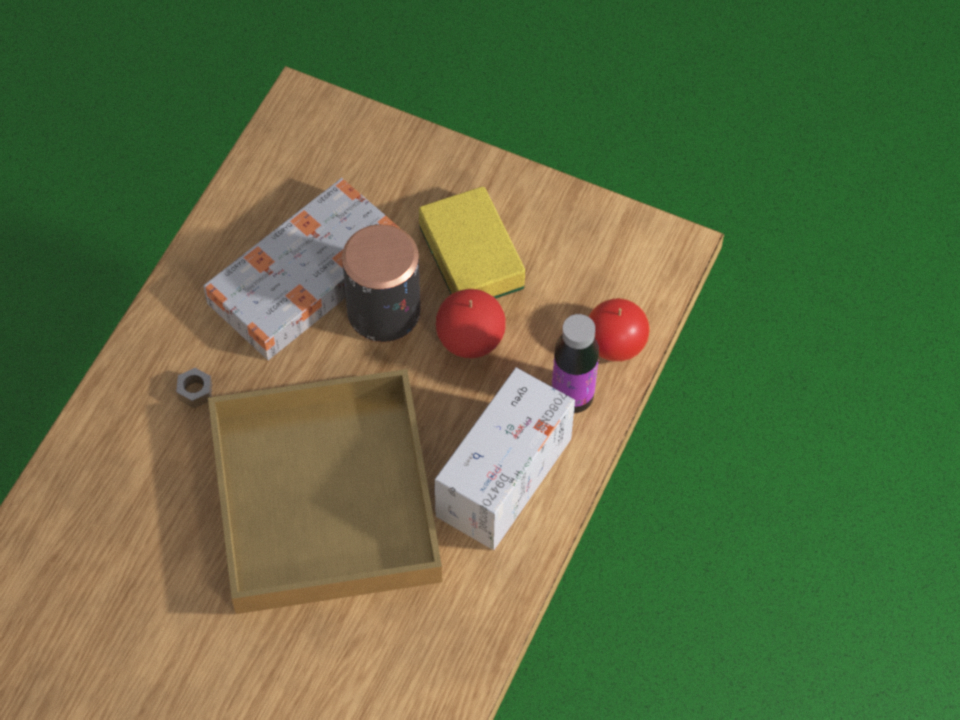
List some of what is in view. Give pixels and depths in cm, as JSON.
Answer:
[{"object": "box", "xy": [504, 458], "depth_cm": 186.1}, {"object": "bottle", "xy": [576, 361], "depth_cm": 189.3}]

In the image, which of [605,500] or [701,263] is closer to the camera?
[701,263]

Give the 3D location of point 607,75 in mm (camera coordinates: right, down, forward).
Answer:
(200, -446, 3147)

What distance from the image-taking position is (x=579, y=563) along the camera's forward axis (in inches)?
107.58

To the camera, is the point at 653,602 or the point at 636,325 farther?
the point at 653,602

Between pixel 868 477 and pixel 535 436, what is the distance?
1053 millimetres

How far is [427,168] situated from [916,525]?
1014 mm

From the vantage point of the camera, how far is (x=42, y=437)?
282.3 cm

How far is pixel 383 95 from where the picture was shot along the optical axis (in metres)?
3.125

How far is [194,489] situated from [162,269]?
0.255m

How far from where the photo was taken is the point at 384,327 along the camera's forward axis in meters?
1.986

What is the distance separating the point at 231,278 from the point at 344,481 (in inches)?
9.57

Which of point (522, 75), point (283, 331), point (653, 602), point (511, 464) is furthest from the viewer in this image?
point (522, 75)

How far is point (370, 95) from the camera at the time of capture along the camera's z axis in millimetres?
3125

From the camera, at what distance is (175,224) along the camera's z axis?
300.3 centimetres

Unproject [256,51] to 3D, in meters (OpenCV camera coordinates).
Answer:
(-0.352, -0.487, 3.166)

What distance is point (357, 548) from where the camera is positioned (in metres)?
1.900

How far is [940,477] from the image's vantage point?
280.1cm
